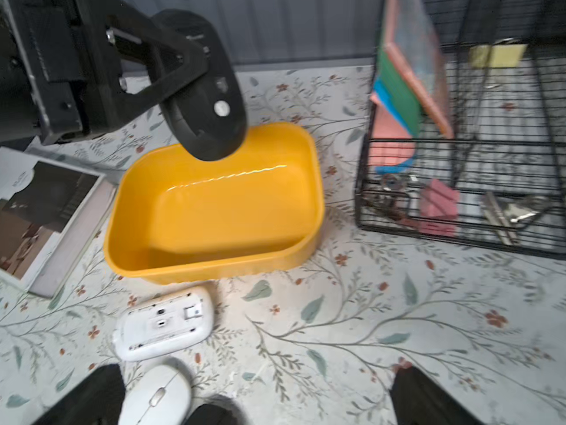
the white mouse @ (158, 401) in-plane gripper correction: 97mm to the left; 182mm down
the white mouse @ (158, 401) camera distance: 275mm
